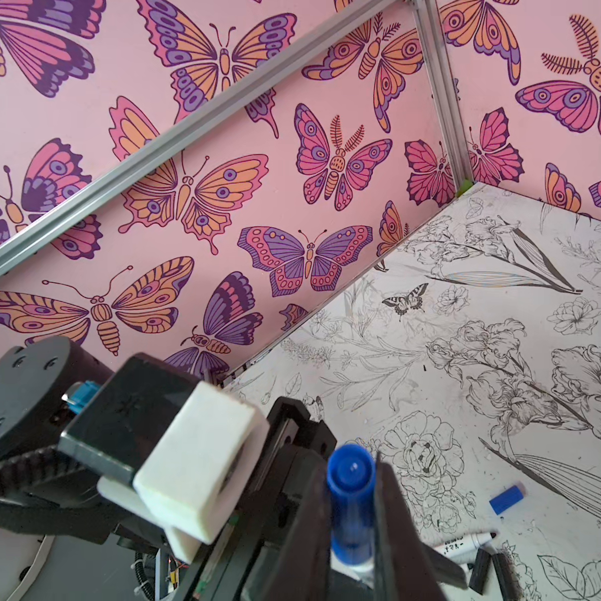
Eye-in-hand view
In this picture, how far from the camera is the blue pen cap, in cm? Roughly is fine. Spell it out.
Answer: eight centimetres
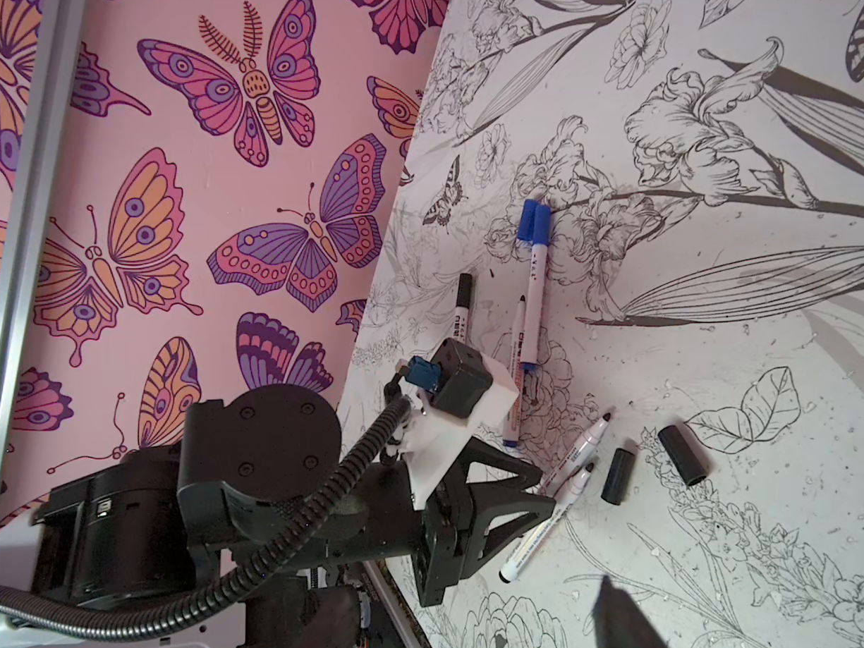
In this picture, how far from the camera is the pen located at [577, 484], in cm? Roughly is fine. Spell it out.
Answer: thirty-five centimetres
